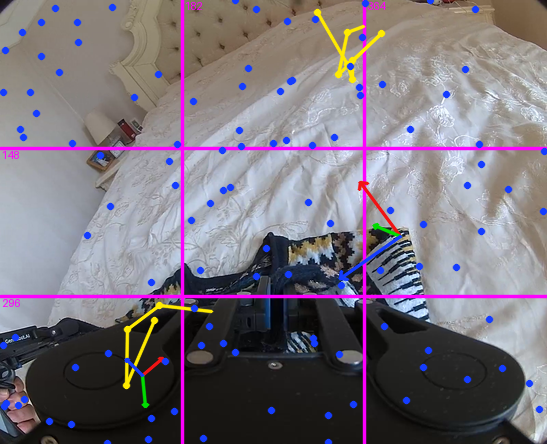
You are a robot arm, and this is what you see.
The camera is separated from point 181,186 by 0.571 m.
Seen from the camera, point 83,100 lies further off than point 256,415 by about 1.284 m.
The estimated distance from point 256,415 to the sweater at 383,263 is 0.225 m.
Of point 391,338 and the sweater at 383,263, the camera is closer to point 391,338.
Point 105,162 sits 1.516 m from the camera.
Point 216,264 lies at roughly 0.372 m from the camera.
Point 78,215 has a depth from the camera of 1.329 m.
